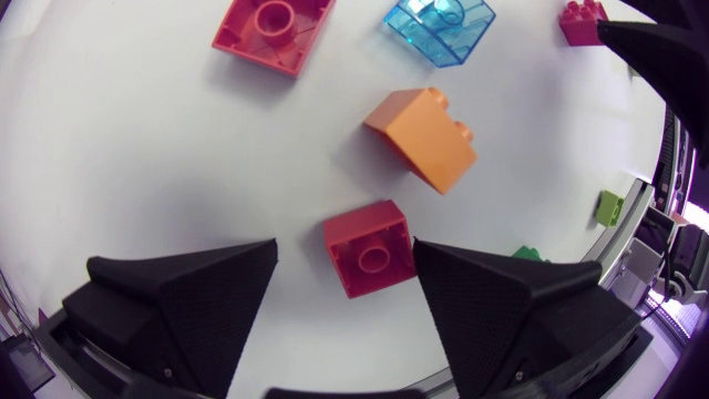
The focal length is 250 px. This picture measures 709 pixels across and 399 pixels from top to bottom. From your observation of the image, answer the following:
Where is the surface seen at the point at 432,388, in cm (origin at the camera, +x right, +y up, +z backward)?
(8.6, -20.1, -17.0)

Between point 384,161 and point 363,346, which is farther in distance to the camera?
point 363,346

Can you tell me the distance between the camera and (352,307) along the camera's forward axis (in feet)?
0.44

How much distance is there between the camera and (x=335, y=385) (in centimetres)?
16.5

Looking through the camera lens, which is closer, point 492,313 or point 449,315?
point 492,313

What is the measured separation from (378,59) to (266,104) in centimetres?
4.9

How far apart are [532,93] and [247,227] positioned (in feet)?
0.55

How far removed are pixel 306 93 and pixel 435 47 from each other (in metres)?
0.05

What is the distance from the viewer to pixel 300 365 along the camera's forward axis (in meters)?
0.15

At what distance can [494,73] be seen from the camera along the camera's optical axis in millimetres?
100

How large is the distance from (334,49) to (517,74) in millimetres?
97

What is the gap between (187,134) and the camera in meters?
0.09

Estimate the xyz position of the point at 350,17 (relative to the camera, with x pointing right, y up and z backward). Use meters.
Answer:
(0.003, 0.067, -0.087)

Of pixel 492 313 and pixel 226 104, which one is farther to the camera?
pixel 226 104

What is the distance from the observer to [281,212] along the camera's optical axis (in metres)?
0.11

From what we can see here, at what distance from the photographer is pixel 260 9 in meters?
0.06

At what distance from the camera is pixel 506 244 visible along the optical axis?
135 mm
